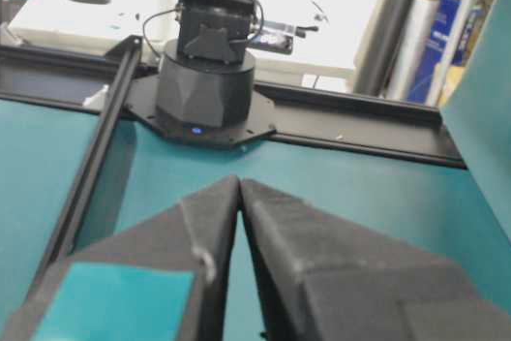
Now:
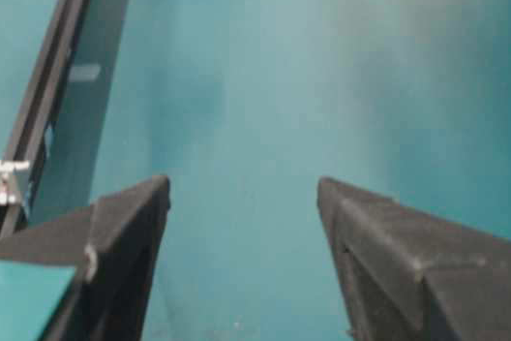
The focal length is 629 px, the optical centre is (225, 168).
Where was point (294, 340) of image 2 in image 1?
out of view
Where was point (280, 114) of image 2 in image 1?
[243, 308]
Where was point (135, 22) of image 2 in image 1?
[124, 221]
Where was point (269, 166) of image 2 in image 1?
out of view
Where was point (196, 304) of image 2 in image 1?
out of view
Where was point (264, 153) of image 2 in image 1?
out of view
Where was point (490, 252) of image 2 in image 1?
on the gripper
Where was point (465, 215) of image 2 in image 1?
out of view
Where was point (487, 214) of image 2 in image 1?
out of view
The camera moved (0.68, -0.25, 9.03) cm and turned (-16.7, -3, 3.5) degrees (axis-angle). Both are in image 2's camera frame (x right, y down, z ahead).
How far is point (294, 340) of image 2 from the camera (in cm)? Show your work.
In image 1: out of view, so can't triangulate
Depth ≈ 34.7 cm
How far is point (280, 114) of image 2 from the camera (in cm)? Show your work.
In image 1: (243, 308)
Lens distortion: small
Without the rotation = (243, 308) rotated by (16.7, 3, -3.5) degrees = (278, 120)
Shift in y = 120 − 114 = 6 px, too small to triangulate
Depth ≈ 47.0 cm
